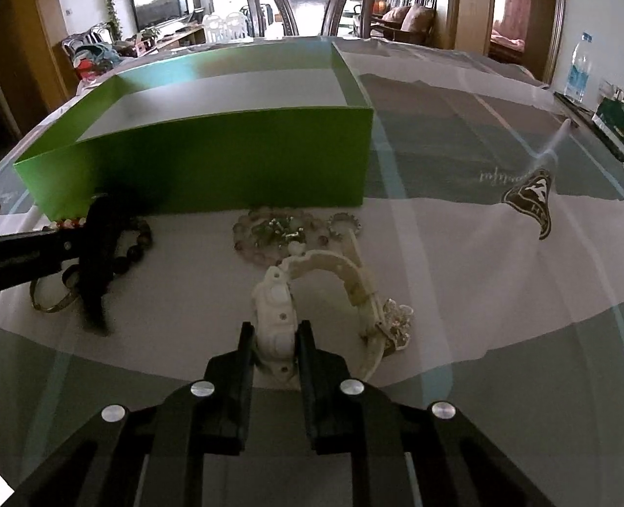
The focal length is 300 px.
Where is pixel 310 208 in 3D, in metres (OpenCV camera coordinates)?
(-0.001, -0.030, 0.201)

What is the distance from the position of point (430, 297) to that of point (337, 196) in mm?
86

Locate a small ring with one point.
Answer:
[345, 220]

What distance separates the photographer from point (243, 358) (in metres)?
0.09

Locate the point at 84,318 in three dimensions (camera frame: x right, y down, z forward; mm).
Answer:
(-139, 41, 143)

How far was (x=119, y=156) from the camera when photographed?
155mm

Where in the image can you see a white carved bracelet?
[321,263]

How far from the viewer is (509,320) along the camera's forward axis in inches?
5.79

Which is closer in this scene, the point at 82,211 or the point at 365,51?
the point at 82,211

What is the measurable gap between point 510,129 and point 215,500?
1.520 feet

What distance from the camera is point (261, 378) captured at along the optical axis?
13.0 centimetres

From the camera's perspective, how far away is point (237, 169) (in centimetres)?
17.2

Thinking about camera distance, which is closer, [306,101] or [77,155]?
[77,155]

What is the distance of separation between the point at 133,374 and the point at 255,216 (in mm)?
123

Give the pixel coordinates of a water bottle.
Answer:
(580,66)

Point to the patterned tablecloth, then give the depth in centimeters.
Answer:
(478, 280), 16.5 centimeters

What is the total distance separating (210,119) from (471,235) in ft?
0.60

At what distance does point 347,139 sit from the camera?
6.26 inches

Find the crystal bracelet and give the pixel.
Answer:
(276, 233)

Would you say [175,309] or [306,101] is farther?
[306,101]

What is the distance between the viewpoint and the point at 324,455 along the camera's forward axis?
0.11 metres

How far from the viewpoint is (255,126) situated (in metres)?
0.15

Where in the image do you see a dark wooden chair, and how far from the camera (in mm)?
(312, 0), 752 mm
